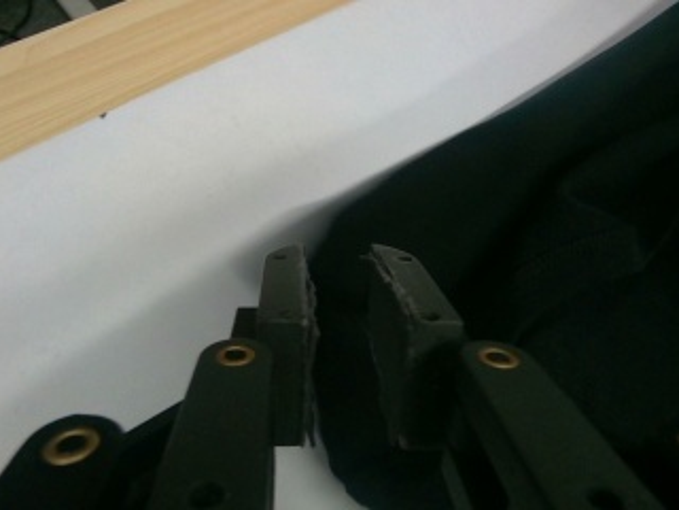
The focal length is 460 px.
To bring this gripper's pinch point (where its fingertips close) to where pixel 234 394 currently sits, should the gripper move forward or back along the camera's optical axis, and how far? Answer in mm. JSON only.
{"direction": "back", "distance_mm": 52}

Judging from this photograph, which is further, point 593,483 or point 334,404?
point 334,404

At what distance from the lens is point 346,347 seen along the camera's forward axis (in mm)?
167

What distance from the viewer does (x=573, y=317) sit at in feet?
0.61

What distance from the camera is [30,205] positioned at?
0.589 feet

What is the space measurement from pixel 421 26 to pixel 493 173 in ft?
0.36

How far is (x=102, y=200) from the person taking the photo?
0.18 metres

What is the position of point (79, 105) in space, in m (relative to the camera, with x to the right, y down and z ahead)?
(-0.138, -0.080, 0.232)

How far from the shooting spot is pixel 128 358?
16.0 cm

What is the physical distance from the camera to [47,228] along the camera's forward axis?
0.578ft

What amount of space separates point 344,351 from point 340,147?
0.321 ft

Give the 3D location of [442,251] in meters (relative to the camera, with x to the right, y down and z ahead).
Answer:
(0.040, -0.001, 0.186)

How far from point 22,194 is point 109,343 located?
3.08 inches

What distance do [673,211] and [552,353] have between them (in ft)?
0.22

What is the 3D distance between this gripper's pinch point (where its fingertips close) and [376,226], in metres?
0.08

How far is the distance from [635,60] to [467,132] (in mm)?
105

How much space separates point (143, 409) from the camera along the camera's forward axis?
153 mm

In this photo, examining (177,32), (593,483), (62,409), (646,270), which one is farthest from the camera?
(177,32)

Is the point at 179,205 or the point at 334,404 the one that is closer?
the point at 334,404

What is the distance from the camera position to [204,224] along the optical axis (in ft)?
0.62

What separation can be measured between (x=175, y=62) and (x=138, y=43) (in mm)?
26

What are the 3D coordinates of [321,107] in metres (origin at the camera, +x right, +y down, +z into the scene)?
(-0.009, -0.072, 0.225)

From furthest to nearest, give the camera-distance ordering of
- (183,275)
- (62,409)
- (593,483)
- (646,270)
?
(646,270) → (183,275) → (62,409) → (593,483)

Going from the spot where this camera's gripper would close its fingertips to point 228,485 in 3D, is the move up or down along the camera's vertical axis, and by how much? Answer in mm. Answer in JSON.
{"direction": "down", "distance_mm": 17}

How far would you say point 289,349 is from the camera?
79mm

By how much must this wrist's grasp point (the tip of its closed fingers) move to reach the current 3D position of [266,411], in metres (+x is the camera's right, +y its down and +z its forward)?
(-0.009, 0.013, -0.055)

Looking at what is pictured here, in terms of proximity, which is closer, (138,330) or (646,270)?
(138,330)
